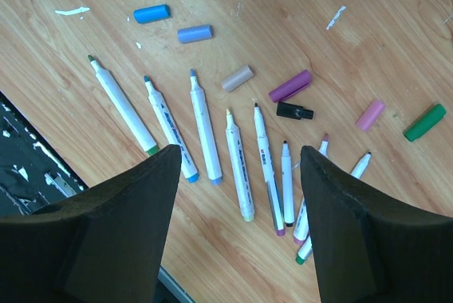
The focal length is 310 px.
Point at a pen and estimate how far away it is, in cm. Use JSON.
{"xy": [162, 111], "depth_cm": 29.3}
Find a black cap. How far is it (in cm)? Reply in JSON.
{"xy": [289, 111], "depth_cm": 28.6}
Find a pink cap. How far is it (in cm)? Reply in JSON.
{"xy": [369, 117], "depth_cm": 28.6}
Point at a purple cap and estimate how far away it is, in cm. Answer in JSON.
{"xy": [301, 80], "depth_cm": 28.3}
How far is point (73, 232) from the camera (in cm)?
6.2
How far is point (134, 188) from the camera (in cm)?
9.3
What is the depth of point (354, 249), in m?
0.07
